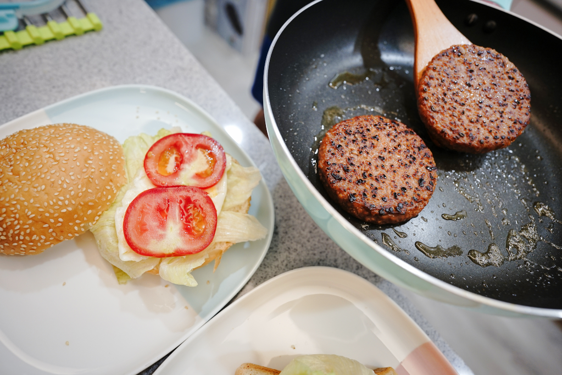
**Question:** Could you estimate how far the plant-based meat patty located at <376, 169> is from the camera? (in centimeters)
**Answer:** About 28.4 cm

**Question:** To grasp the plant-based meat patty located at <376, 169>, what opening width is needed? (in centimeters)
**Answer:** About 9.3 cm

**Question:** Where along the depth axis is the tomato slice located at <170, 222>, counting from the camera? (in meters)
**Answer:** About 0.273 m

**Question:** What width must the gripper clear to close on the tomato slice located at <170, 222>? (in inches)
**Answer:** About 2.7 in

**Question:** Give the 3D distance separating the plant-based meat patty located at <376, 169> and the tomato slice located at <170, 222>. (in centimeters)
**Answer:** About 16.0 cm

